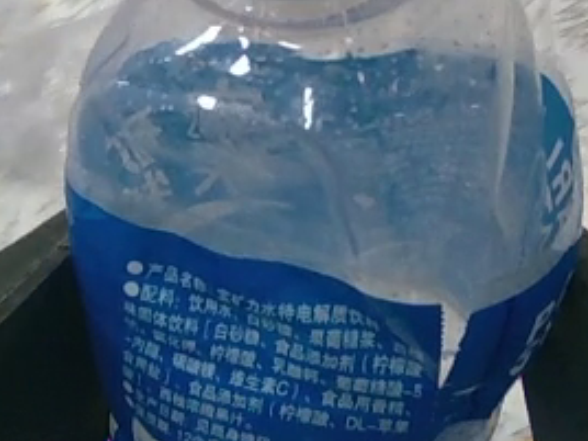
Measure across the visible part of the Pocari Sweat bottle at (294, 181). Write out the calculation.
True span ≈ 6.0 cm
Opposite edges: (69, 181), (578, 181)
Apparent span = 578 - 69 = 509 px
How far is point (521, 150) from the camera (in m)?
0.10
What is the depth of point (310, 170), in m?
0.09
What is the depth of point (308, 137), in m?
0.09
